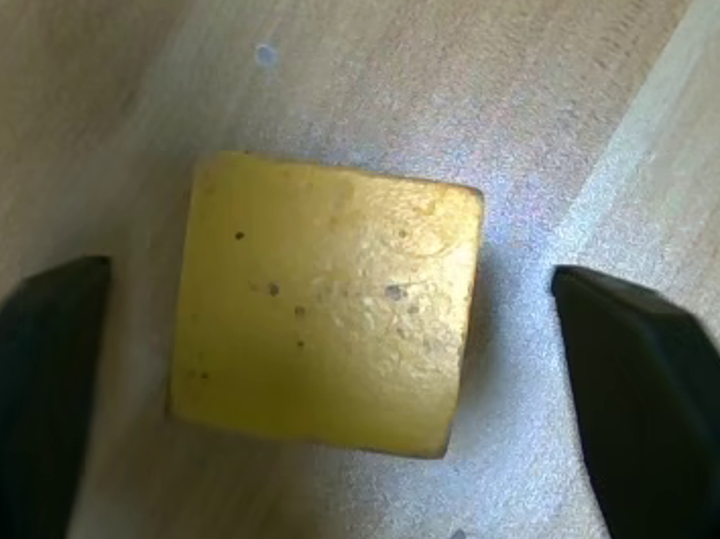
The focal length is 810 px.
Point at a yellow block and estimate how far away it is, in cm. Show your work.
Pixel: (324, 308)
Opposite edges: (179, 285), (469, 325)
Size in pixels = sqrt((469 - 179)^2 + (325 - 285)^2) = 293 px
Real size ≈ 3.8 cm
Depth = focal length * real size / size in pixels = 810 * 3.8 / 293 = 10.5 cm
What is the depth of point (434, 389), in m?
0.10
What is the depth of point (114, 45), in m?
0.14
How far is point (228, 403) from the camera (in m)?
0.10
